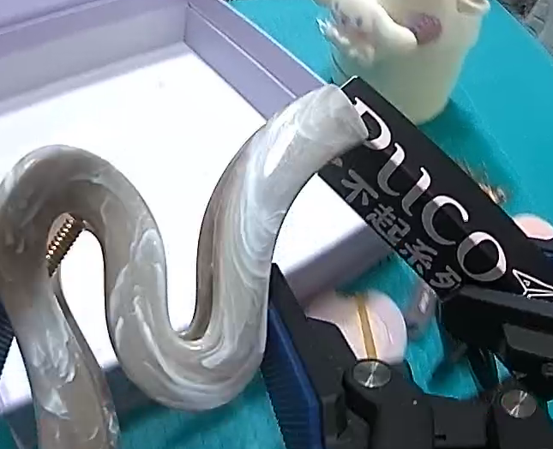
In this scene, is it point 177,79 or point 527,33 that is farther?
point 527,33

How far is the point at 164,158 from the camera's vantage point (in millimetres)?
305

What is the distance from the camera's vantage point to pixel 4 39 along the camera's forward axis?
0.27 m

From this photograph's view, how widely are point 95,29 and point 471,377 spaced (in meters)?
0.31

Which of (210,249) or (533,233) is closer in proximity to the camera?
(210,249)

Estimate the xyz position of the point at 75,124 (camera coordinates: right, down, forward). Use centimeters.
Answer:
(-12.5, -6.1, 30.5)

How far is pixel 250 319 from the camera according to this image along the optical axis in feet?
0.33

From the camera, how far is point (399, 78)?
0.33 meters

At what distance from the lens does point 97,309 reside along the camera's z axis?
9.41 inches

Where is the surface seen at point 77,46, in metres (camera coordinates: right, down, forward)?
(-0.129, -0.117, 0.313)

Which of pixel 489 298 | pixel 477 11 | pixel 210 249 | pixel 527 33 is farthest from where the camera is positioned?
pixel 527 33

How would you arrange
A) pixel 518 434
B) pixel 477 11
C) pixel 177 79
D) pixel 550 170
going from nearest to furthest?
pixel 518 434, pixel 477 11, pixel 177 79, pixel 550 170

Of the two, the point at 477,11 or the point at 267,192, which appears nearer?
the point at 267,192

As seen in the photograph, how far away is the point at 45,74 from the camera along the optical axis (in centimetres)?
31.2

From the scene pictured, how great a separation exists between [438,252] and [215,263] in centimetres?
8.1

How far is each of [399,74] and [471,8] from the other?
0.07 meters

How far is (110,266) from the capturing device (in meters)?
0.10

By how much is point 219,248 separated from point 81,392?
3.9cm

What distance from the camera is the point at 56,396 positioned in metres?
0.09

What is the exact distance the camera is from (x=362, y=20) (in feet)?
0.98

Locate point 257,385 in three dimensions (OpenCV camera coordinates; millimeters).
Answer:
(-6, 75, 239)

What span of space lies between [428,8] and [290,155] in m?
0.23
